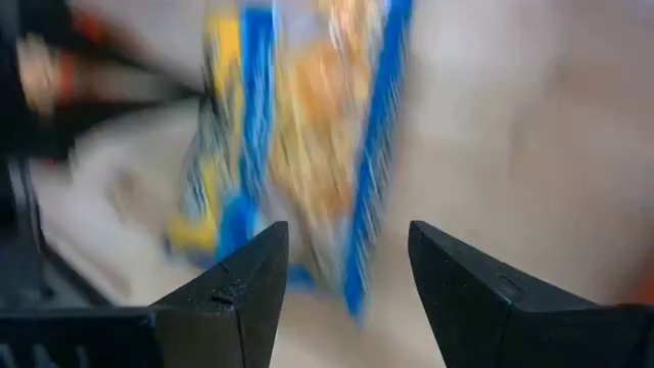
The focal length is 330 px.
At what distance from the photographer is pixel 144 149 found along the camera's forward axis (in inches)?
9.24

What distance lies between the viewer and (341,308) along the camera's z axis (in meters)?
0.167

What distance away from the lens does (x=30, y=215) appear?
15.1 cm

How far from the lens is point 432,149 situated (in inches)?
5.78

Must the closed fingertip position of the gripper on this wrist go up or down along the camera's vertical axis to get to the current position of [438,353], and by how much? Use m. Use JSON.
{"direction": "down", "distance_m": 0.058}

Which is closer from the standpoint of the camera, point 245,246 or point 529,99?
point 245,246

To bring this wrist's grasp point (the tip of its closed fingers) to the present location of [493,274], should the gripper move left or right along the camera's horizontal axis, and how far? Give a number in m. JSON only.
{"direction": "right", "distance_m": 0.025}

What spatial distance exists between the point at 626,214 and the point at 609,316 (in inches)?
4.17

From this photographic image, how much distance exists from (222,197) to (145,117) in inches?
2.14

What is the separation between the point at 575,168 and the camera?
0.405 feet

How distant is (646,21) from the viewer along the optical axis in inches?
4.47

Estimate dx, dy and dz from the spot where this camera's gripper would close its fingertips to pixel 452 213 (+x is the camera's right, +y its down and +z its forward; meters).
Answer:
(0.045, -0.005, 0.034)

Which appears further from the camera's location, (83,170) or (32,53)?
(83,170)

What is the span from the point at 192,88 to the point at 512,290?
0.548ft

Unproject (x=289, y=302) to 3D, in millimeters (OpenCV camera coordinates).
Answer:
(-19, 66, 181)

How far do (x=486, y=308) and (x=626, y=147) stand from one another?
9.9cm

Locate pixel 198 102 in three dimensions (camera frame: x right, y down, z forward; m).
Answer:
(-0.067, -0.042, 0.177)

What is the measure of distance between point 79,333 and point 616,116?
0.160 metres

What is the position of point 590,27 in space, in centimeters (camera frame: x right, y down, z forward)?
(9.8, -5.7, 12.1)

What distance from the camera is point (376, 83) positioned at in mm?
143

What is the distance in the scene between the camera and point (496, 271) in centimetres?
7.0

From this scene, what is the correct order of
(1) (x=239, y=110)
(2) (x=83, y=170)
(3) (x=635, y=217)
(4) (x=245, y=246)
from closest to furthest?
(4) (x=245, y=246) → (3) (x=635, y=217) → (1) (x=239, y=110) → (2) (x=83, y=170)

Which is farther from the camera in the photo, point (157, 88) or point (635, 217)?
point (157, 88)

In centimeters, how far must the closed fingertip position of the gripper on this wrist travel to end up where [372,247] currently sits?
5.4

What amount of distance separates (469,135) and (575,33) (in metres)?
0.052

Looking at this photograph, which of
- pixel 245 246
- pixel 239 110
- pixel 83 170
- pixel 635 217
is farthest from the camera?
pixel 83 170

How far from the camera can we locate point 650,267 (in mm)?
114
